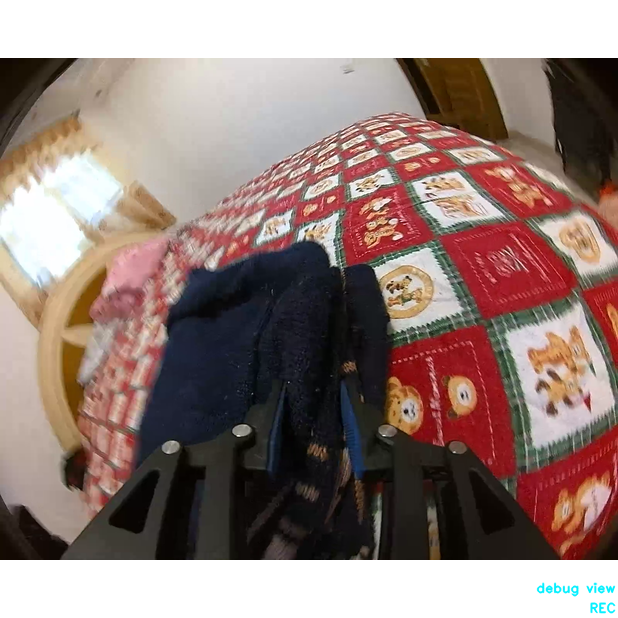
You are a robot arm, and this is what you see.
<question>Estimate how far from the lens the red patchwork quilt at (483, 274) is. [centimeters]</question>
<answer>13.6 cm</answer>
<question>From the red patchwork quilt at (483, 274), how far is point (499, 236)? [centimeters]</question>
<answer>5.1 cm</answer>
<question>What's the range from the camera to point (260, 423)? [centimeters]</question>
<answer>8.2 cm</answer>
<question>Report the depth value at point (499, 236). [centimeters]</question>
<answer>14.2 cm</answer>
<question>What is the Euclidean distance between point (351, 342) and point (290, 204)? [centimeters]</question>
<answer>39.3 cm</answer>
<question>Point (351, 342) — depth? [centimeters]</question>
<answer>13.9 cm</answer>
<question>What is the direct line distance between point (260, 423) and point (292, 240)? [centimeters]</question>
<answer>29.7 cm</answer>
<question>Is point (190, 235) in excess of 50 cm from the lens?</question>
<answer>yep</answer>
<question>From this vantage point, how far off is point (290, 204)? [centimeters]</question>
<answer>43.4 cm</answer>
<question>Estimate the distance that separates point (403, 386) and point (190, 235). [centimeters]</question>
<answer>123.2 cm</answer>
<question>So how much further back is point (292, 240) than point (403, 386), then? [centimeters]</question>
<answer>20.2 cm</answer>
